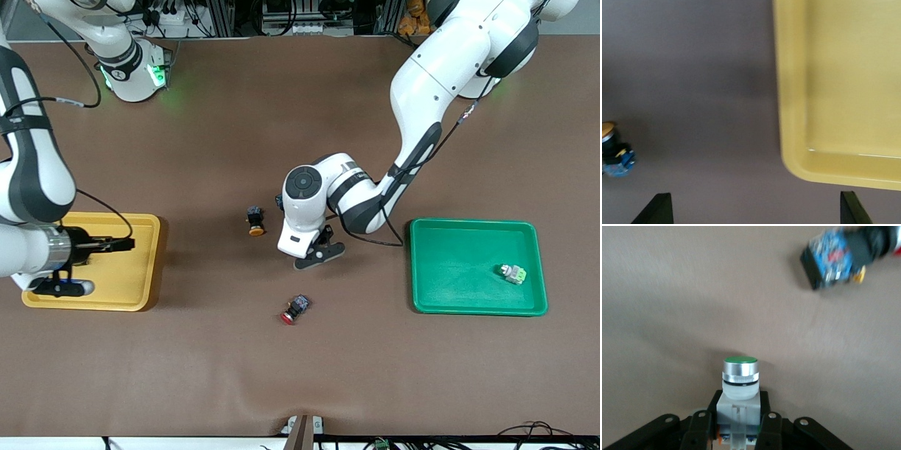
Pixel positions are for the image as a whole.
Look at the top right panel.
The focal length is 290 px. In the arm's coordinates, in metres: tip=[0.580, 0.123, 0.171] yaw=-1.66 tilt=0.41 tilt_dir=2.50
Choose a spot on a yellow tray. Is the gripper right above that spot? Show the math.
Yellow tray: at (792, 63)
Where the gripper would land: (796, 86)
Error right in the image ≈ -0.004 m
Error up in the image ≈ 0.026 m
Image right, in the arm's axes = (cos(yaw), sin(yaw)) = (cos(-1.66), sin(-1.66)) = (-0.089, -0.996)
Image up, in the arm's axes = (-sin(yaw), cos(yaw)) = (0.996, -0.089)
Move = error right × image right + error up × image up = -0.004 × (-0.089, -0.996) + 0.026 × (0.996, -0.089) = (0.026, 0.002) m
New position = tip + move = (0.580, 0.123) + (0.026, 0.002) = (0.606, 0.125) m
Length of the move = √(0.026² + 0.002²) = 0.026 m
Lined up (within 0.02 m)? 0.026 ≥ 0.02, so no
